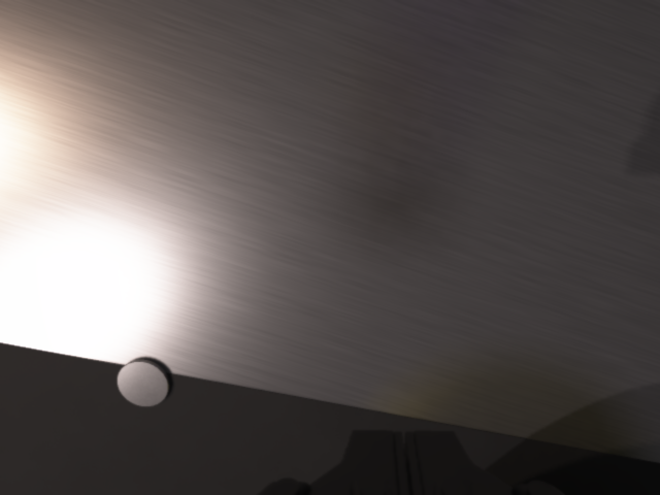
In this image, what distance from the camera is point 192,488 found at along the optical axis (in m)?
0.243

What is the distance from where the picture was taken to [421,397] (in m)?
0.218

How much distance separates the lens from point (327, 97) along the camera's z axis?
0.608 ft

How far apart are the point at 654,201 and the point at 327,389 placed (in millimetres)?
155

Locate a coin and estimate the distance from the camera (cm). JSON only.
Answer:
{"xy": [143, 383], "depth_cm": 22.6}

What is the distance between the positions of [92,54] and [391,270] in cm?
14.0

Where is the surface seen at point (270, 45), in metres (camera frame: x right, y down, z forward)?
(-0.021, -0.074, 0.182)

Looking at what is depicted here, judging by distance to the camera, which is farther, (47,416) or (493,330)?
(47,416)

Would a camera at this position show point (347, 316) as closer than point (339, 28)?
No

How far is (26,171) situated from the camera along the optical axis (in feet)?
0.675

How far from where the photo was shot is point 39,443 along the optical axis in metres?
0.244

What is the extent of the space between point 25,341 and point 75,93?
113mm

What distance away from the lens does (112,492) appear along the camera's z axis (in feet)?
0.814

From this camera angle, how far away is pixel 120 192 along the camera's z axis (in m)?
0.204

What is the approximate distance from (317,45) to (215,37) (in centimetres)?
3.7

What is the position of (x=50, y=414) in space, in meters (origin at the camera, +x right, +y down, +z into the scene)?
(-0.129, 0.077, 0.238)

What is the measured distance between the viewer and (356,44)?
0.179 meters
